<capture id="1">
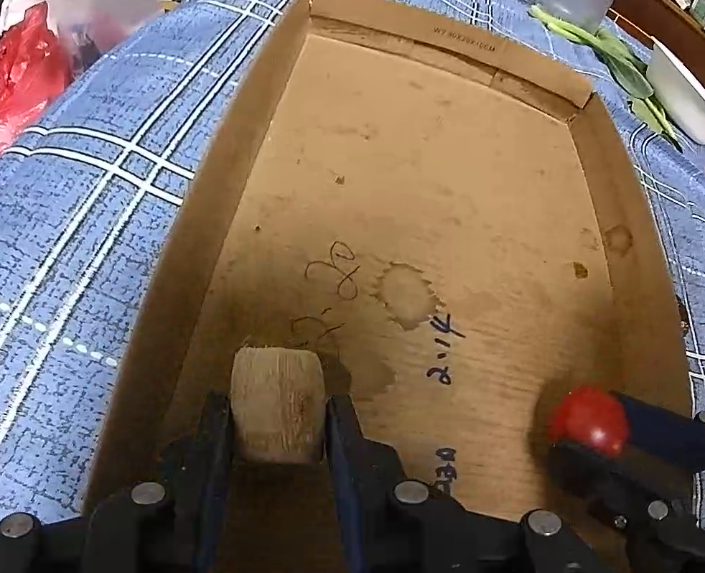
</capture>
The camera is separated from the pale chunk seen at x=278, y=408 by 106 mm.
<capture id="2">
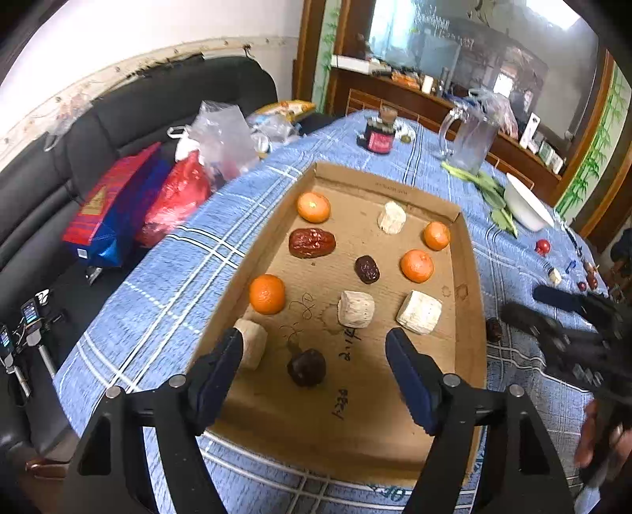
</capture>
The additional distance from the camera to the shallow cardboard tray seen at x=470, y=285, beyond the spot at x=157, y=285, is 28 mm.
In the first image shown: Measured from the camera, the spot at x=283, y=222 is 173 mm away.
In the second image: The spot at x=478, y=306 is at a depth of 187 mm.
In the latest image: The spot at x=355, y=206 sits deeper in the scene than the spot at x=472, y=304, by 100 mm.
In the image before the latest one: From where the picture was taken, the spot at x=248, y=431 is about 104 mm away.
